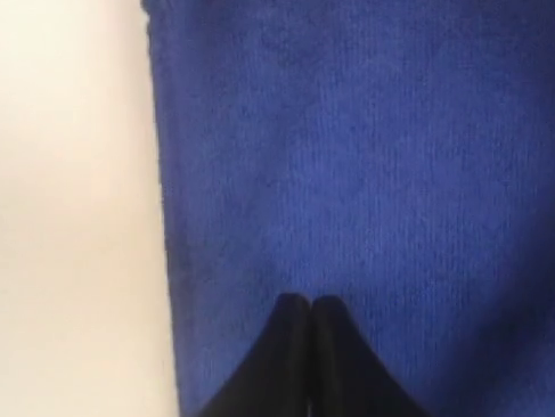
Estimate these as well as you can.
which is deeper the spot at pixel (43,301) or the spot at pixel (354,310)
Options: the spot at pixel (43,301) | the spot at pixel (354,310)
the spot at pixel (43,301)
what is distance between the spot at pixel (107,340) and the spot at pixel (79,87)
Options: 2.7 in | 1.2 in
2.7 in
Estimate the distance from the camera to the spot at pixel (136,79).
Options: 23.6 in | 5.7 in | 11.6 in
5.7 in
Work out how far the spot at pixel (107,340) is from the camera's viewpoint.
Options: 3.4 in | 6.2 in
6.2 in
